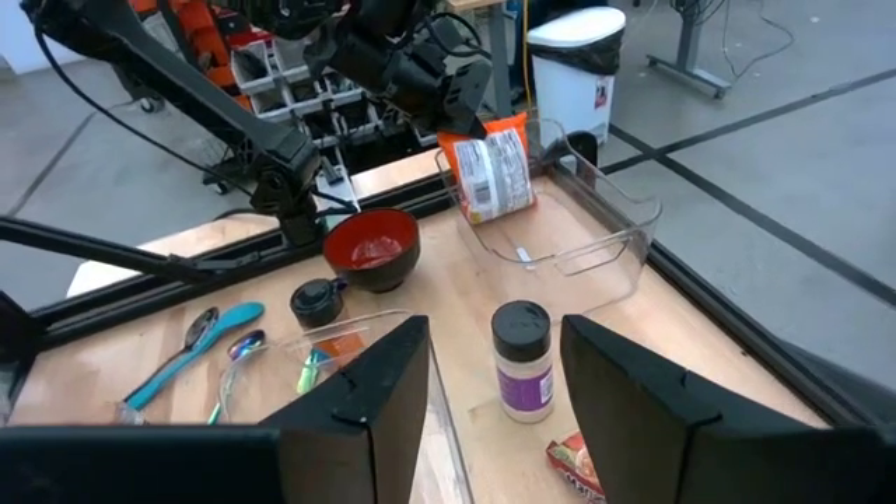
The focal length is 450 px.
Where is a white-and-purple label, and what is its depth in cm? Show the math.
Position in the image: (527, 392)
Endpoints: (502, 391), (552, 388)
Apparent span = sqrt((552 - 502)^2 + (391 - 388)^2) = 50 px
True span ≈ 4.1 cm
Depth = focal length * true span / apparent span = 450 * 4.1 / 50 = 36.9 cm
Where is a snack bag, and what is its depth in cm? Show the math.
Position in the image: (490, 165)
Endpoints: (484, 139), (503, 214)
Apparent span = sqrt((503 - 484)^2 + (214 - 139)^2) = 77 px
True span ≈ 9.9 cm
Depth = focal length * true span / apparent span = 450 * 9.9 / 77 = 57.9 cm
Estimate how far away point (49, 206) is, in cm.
273.6
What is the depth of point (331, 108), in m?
2.078
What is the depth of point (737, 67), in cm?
275.1
